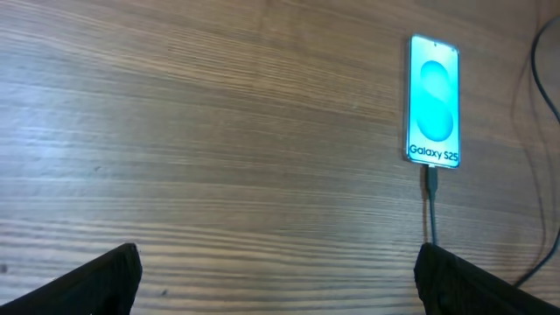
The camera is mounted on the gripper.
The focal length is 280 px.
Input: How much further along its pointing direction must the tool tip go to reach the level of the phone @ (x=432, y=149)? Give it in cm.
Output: 20.2
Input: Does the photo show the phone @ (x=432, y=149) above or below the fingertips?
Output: above
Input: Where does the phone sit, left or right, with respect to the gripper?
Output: right
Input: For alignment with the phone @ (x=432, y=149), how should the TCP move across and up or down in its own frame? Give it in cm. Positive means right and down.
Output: (16.1, 5.0)
